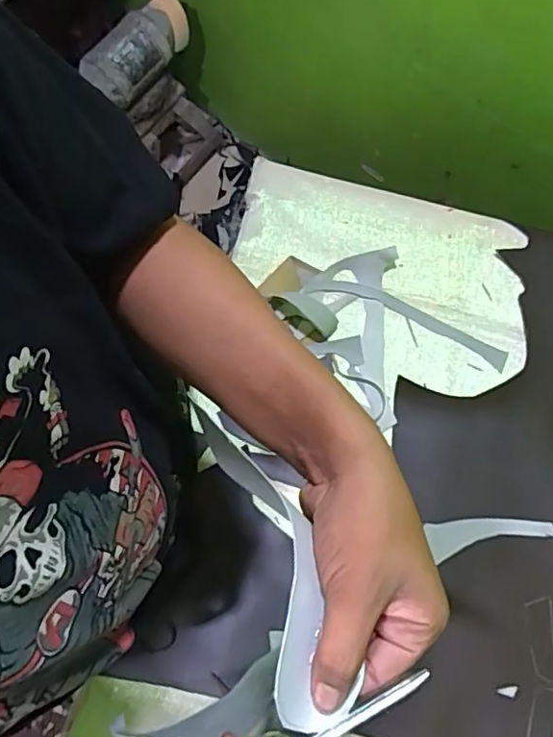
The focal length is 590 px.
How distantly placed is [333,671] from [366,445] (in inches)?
4.29

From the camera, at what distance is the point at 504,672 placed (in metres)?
0.678

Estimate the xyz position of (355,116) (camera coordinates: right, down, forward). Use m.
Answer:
(0.170, -0.545, 1.240)

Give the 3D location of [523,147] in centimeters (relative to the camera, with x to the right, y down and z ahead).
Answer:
(41.8, -37.5, 97.9)

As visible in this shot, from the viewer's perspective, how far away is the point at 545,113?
0.893 metres

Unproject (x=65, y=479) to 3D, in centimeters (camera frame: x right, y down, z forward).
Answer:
(-11.7, 6.1, 32.8)

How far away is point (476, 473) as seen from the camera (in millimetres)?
710

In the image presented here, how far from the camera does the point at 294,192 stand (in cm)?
81.9

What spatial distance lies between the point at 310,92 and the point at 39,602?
1207 mm

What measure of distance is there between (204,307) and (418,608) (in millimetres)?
214

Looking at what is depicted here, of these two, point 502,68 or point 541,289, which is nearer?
point 541,289

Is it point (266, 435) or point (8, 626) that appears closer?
point (8, 626)

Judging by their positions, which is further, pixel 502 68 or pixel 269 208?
pixel 502 68

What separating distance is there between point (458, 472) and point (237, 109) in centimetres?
115.4

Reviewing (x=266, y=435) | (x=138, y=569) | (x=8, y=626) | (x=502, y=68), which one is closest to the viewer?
(x=8, y=626)

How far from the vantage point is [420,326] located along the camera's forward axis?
2.566 feet

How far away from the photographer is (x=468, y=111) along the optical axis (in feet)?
3.269

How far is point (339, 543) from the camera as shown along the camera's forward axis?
30.3cm

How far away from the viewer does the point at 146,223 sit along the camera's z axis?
0.383m

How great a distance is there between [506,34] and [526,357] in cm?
50.9

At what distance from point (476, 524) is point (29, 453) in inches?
15.16

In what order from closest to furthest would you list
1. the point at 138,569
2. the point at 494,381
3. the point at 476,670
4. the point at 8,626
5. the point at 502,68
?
the point at 8,626 < the point at 138,569 < the point at 476,670 < the point at 494,381 < the point at 502,68

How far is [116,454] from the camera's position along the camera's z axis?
1.227ft
